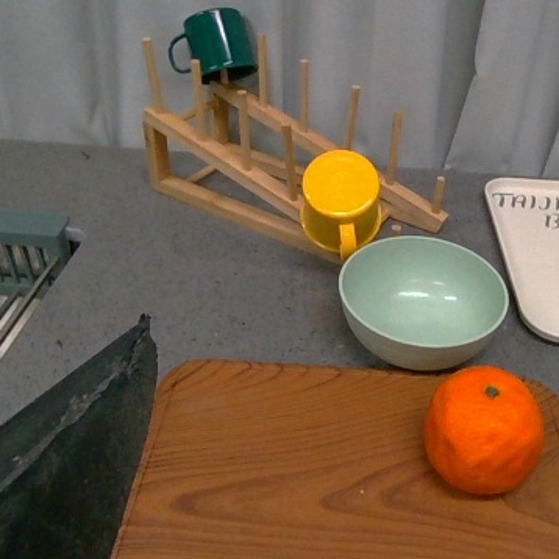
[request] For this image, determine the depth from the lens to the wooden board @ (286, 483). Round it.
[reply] 40 centimeters
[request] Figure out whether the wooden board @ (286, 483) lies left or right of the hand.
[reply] Left
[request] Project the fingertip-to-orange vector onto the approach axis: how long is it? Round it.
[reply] 18 centimeters
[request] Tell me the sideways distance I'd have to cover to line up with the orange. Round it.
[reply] 7 centimeters to the right
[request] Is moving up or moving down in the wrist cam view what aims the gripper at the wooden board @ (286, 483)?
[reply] Down
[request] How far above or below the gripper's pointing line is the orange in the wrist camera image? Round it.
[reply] 22 centimeters down
